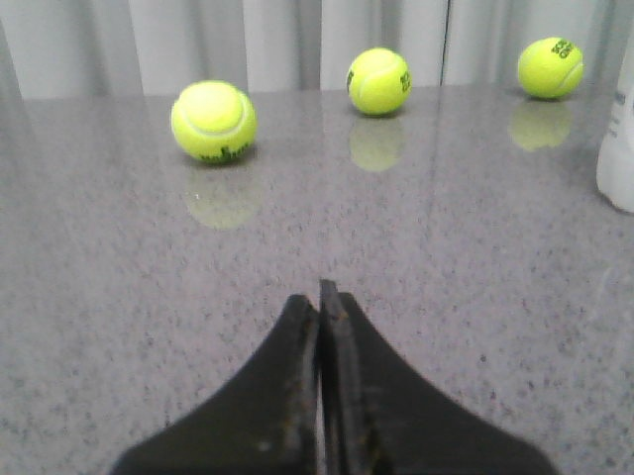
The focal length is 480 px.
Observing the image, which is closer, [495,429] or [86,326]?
[495,429]

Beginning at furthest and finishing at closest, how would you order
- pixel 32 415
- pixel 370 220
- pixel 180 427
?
pixel 370 220, pixel 32 415, pixel 180 427

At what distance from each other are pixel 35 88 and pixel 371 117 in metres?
0.442

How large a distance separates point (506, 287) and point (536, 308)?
0.019 metres

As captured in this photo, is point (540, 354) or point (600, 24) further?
point (600, 24)

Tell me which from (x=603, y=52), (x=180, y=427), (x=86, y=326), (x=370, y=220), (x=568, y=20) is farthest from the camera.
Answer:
(x=603, y=52)

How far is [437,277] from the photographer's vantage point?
25.8 cm

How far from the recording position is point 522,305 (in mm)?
236

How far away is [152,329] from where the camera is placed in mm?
231

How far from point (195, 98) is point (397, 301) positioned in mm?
243

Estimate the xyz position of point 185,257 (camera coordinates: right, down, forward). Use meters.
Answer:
(-0.078, 0.025, 0.287)

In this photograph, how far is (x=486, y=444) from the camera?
0.199ft

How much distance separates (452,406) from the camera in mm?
71

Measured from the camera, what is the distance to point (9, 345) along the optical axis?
0.738 ft

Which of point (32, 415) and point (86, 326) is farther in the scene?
point (86, 326)

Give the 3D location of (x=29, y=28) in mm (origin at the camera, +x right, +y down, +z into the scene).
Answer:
(-354, -230, 601)

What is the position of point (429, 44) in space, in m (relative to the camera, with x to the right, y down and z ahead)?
(0.142, -0.219, 0.622)

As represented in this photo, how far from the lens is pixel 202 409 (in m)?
0.069

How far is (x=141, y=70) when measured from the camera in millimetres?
625

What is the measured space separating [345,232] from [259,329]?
0.100 m

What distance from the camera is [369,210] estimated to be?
1.087 ft

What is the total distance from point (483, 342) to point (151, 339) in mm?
150

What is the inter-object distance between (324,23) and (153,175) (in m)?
0.321
